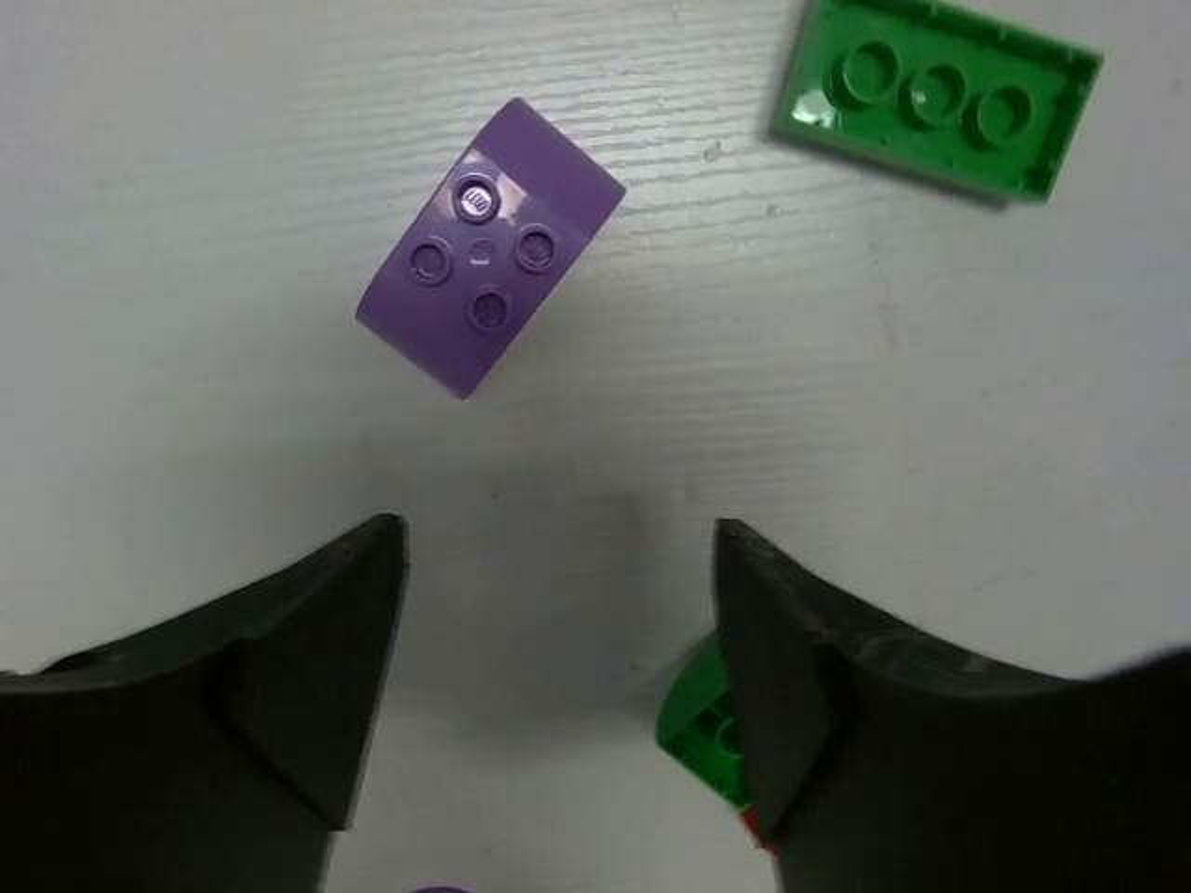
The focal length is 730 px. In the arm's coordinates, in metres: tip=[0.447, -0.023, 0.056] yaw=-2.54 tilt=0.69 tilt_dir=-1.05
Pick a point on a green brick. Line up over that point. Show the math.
Green brick: pixel (950, 93)
Going straight down, the gripper lands at: (551, 487)
Offset right in the picture ≈ 0.089 m
Offset up in the picture ≈ 0.092 m
Picture right, in the arm's axes = (cos(yaw), sin(yaw)) = (cos(-2.54), sin(-2.54)) = (-0.824, -0.566)
Picture up, in the arm's axes = (-sin(yaw), cos(yaw)) = (0.566, -0.824)
Move = offset right × picture right + offset up × picture up = 0.089 × (-0.824, -0.566) + 0.092 × (0.566, -0.824) = (-0.021, -0.126) m
Goal = tip + move = (0.447, -0.023) + (-0.021, -0.126) = (0.426, -0.149) m
Distance to move = √((-0.021)² + (-0.126)²) = 0.128 m
Lined up before the move (within 0.02 m)? 0.128 ≥ 0.02, so no
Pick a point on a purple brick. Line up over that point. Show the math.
Purple brick: pixel (523, 199)
Going straight down, the gripper lands at: (551, 487)
Offset right in the picture ≈ -0.005 m
Offset up in the picture ≈ 0.068 m
Picture right, in the arm's axes = (cos(yaw), sin(yaw)) = (cos(-2.54), sin(-2.54)) = (-0.824, -0.566)
Picture up, in the arm's axes = (-sin(yaw), cos(yaw)) = (0.566, -0.824)
Move = offset right × picture right + offset up × picture up = -0.005 × (-0.824, -0.566) + 0.068 × (0.566, -0.824) = (0.043, -0.053) m
Goal = tip + move = (0.447, -0.023) + (0.043, -0.053) = (0.490, -0.076) m
Distance to move = √(0.043² + (-0.053)²) = 0.068 m
Lined up before the move (within 0.02 m)? 0.068 ≥ 0.02, so no
